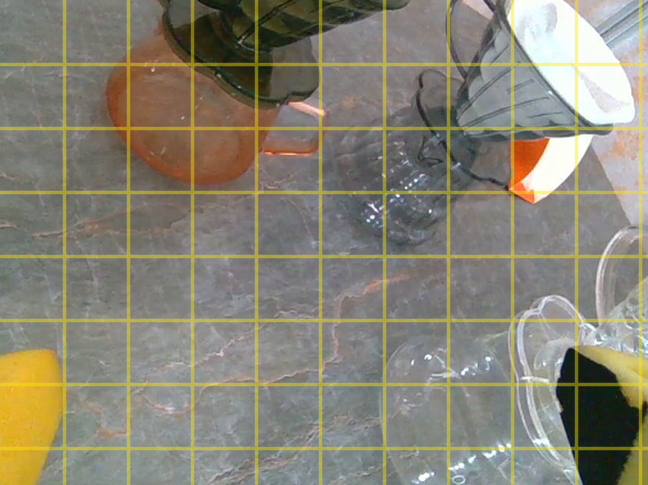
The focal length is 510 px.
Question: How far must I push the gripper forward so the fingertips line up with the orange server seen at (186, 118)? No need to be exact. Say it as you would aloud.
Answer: Two hundred forty-five millimetres

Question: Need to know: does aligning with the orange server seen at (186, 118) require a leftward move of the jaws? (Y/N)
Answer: Y

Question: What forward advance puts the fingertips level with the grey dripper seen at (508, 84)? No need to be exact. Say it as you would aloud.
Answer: Two hundred eighteen millimetres

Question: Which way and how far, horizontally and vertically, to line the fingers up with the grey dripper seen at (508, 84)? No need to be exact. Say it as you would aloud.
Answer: One hundred thirteen millimetres to the right / one millimetre up

